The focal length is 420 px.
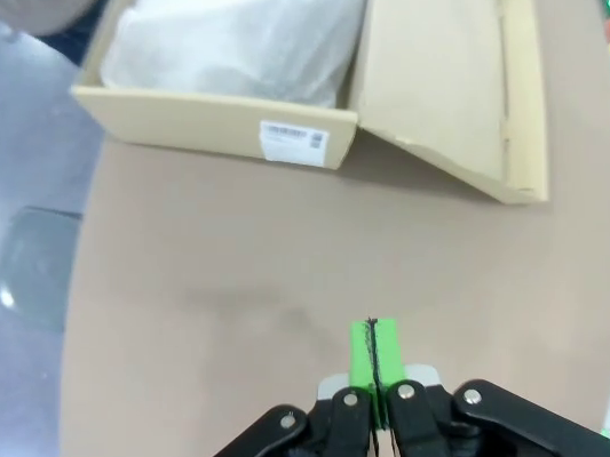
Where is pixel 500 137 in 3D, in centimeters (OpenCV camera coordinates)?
(20.5, -9.7, 39.7)

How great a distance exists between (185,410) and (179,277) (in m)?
0.12

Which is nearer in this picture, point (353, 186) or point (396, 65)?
point (396, 65)

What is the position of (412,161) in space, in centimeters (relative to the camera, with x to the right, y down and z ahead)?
(10.5, -6.6, 39.4)

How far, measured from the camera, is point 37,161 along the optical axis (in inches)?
50.55

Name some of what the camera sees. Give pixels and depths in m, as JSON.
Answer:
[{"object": "box", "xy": [216, 111], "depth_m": 0.282}]

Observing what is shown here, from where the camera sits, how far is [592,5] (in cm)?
45.5

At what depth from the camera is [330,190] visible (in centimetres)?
38.4

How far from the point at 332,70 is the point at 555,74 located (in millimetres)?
301

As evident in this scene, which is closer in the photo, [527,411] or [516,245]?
[527,411]

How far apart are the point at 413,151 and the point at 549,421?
225 millimetres

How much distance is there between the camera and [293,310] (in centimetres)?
36.5

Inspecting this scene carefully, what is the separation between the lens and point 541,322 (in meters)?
0.38

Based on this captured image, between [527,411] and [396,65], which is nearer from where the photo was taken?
[527,411]

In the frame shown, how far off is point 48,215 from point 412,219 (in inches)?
33.79

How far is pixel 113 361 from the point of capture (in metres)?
0.35

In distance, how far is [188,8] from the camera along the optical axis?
280 millimetres

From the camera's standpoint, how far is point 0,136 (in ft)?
4.24
